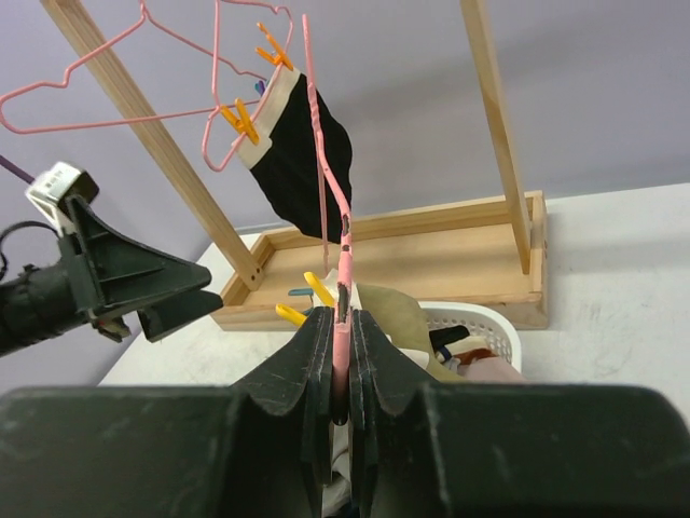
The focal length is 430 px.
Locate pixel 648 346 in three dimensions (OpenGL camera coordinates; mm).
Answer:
(339, -99, -465)

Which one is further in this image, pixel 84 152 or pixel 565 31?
pixel 84 152

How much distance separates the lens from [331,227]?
0.616 m

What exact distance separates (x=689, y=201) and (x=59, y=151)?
108.5 cm

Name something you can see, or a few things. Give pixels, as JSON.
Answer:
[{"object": "hanger", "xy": [343, 275]}]

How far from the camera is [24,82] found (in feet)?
2.590

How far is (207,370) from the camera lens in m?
0.742

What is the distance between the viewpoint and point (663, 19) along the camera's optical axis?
1.779 ft

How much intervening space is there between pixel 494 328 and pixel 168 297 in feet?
1.119

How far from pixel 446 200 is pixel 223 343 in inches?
20.21

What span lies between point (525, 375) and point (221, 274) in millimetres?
696

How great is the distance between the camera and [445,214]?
737 millimetres

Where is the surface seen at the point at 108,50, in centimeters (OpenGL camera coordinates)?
(-34.8, 30.8, -62.4)

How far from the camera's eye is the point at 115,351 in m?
0.897

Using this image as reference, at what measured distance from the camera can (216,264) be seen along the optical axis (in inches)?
40.49

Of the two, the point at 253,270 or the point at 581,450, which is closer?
the point at 581,450

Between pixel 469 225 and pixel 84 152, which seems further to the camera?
pixel 84 152

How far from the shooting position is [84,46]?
0.592m
